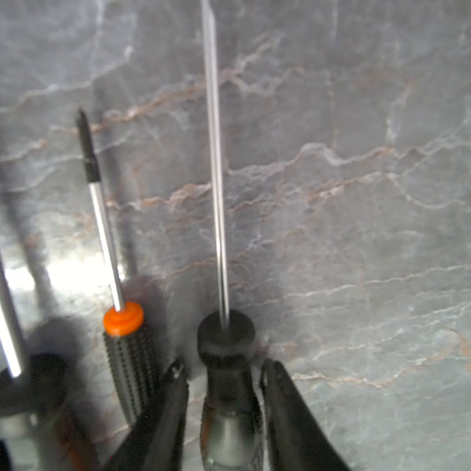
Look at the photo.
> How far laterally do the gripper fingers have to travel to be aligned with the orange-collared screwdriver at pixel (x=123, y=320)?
left by 29 millimetres
